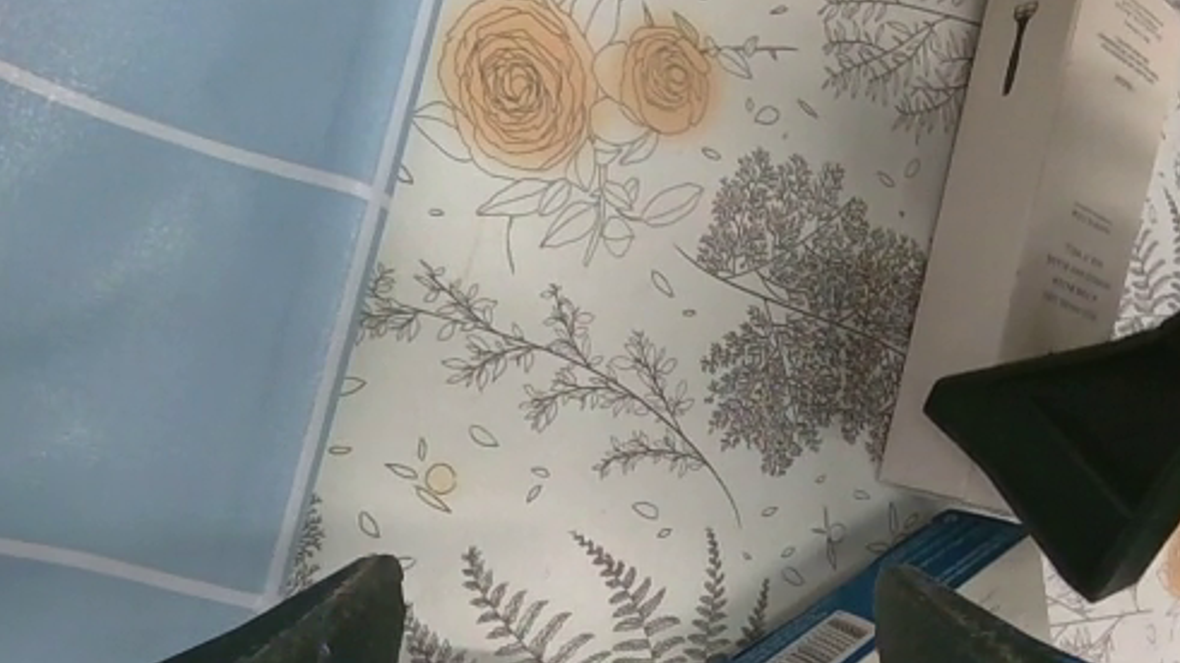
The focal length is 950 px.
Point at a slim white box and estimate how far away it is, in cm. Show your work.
Pixel: (1077, 66)
Edge pixels: (942, 203), (1131, 250)
Size in the image = √((1131 - 942)² + (250 - 203)²) = 195 px
True size ≈ 6.1 cm
Distance from the camera = focal length · true size / size in the image = 950 · 6.1 / 195 = 29.7 cm
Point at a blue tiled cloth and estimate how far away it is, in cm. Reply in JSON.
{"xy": [159, 82], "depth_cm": 17.1}
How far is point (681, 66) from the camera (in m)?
0.239
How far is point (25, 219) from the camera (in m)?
0.164
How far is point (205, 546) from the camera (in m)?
0.180
